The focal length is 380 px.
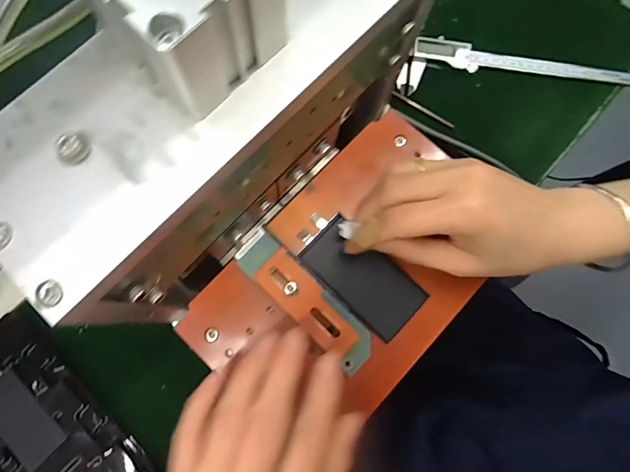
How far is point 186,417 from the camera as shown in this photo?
18.8cm

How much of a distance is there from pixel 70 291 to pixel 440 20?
476 millimetres

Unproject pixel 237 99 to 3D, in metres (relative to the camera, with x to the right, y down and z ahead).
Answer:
(-0.032, -0.055, 0.152)

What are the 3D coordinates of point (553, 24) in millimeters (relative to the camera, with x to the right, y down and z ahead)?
(291, -259, 488)

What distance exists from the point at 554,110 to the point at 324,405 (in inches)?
16.48

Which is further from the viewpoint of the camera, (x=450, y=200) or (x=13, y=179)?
(x=450, y=200)

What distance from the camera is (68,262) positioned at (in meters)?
0.132

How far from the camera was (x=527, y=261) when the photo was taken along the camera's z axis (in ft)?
0.743

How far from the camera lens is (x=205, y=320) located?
25.9cm

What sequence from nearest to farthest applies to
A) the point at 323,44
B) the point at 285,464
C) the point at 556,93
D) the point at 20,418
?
1. the point at 323,44
2. the point at 285,464
3. the point at 20,418
4. the point at 556,93

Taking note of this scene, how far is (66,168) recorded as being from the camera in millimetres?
137

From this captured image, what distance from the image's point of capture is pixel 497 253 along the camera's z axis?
8.85 inches

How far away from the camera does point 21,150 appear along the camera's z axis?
0.138 m

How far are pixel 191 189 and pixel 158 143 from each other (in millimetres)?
22

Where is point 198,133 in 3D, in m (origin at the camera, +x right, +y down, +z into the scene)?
(-0.045, -0.040, 0.145)

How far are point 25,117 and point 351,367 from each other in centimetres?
22.0

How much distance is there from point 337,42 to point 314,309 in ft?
0.525

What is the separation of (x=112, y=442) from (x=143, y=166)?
1.003ft

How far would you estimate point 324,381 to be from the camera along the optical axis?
0.676 feet

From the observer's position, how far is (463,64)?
43.2cm

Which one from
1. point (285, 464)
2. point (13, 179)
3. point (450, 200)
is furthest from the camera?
point (450, 200)

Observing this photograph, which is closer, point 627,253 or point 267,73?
point 267,73

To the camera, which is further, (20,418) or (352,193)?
(20,418)
